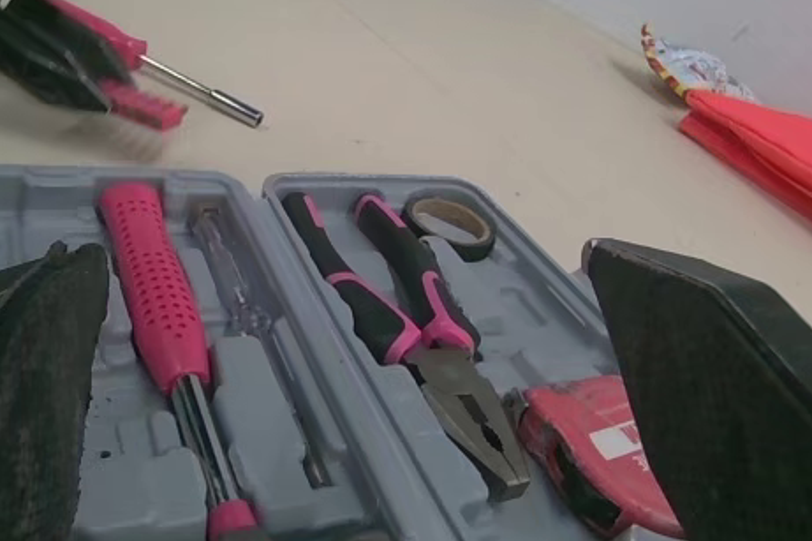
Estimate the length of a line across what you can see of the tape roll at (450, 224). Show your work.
Physical size ≈ 4.3 cm
Edges: (409, 202), (491, 246)
Size in the image = √((491 - 409)² + (246 - 202)²) = 93 px
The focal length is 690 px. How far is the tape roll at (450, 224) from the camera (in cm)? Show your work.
Depth = focal length · physical size / size in the image = 690 · 4.3 / 93 = 31.9 cm
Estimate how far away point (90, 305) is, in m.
0.094
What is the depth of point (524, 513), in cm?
20.1
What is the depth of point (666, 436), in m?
0.079
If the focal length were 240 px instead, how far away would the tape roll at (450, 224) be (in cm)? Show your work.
Depth = focal length · physical size / size in the image = 240 · 4.3 / 93 = 11.1 cm
